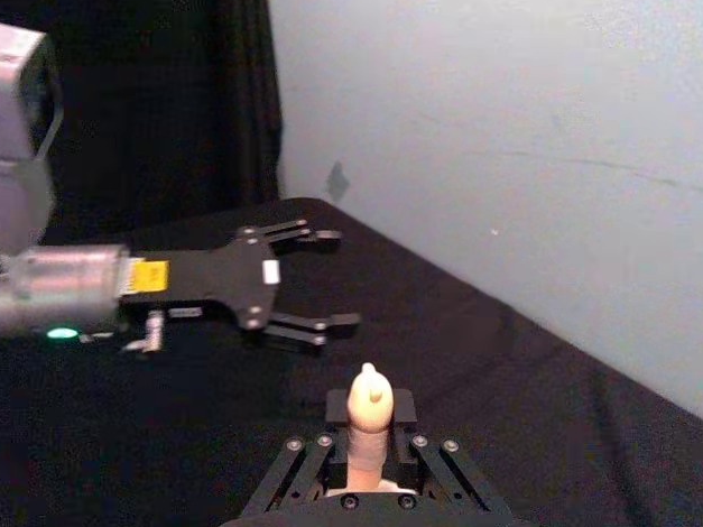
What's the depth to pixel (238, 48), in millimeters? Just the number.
798
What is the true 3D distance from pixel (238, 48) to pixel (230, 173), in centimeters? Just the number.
23.8
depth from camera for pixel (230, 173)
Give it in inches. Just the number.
35.9
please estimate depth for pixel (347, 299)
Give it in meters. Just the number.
0.524
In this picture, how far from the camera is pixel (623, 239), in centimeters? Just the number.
38.2
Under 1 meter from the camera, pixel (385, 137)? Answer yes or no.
Yes.
